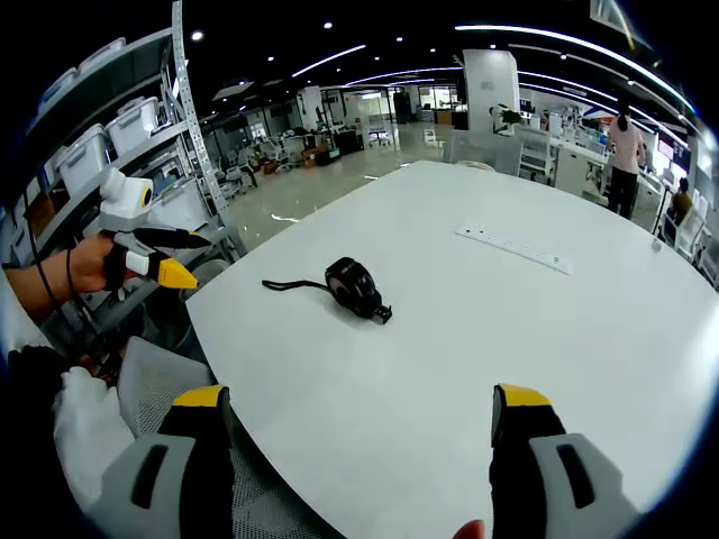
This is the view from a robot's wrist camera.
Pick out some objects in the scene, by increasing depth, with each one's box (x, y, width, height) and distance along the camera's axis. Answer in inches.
1. black tape measure: [262, 257, 130, 68]; 13.9 in
2. white power strip: [455, 223, 117, 52]; 20.9 in
3. white plastic storage bin: [148, 181, 63, 49]; 35.0 in
4. gray mesh chair: [443, 130, 79, 46]; 35.3 in
5. white office chair: [516, 126, 37, 57]; 78.7 in
6. green potted plant: [501, 109, 20, 17]; 91.7 in
7. white office chair: [226, 147, 31, 52]; 156.8 in
8. white office chair: [367, 115, 23, 32]; 199.3 in

